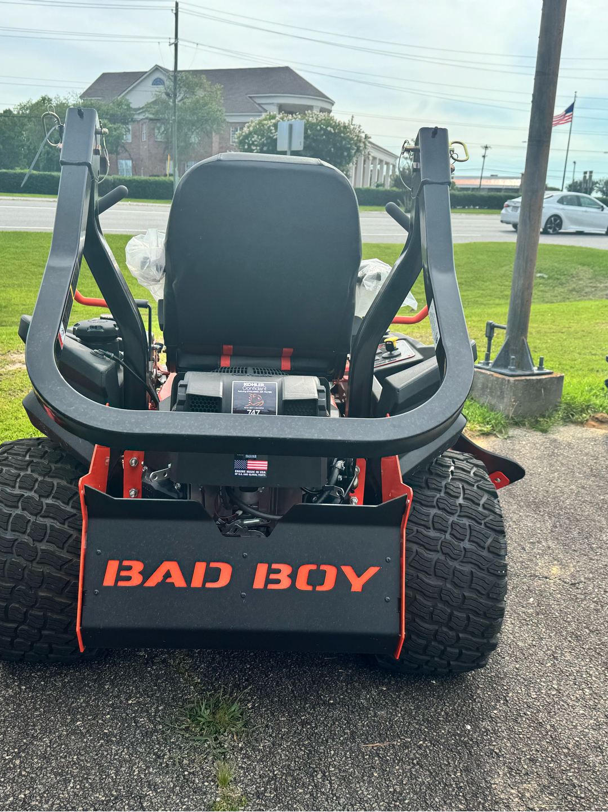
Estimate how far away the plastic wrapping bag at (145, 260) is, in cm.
306.2
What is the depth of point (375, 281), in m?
3.051
